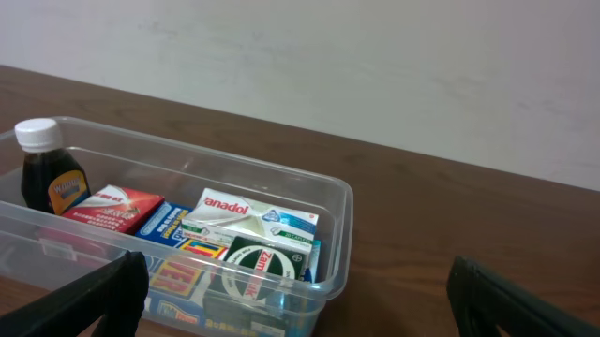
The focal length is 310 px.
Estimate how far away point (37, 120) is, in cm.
26.3
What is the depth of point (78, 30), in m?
0.634
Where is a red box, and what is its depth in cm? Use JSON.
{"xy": [117, 210], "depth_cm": 28.8}
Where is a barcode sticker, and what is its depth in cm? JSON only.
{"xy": [57, 249], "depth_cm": 22.9}
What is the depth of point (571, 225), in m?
0.461
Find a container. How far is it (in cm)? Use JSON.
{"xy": [151, 164], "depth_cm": 32.5}
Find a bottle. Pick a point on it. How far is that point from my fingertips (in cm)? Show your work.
Where the fingertips would meet: pixel (296, 278), depth ≈ 9.5 cm
Bottle: pixel (54, 187), depth ≈ 27.2 cm
Forward = object depth - fingertip depth = 27.2 - 9.5 = 17.7 cm
Right of the fingertips ≈ -21.9 cm
Down from the fingertips ≈ -1.6 cm
Total distance = √(forward² + right² + down²) = √(17.7² + (-21.9)² + (-1.6)²) = 28.2 cm
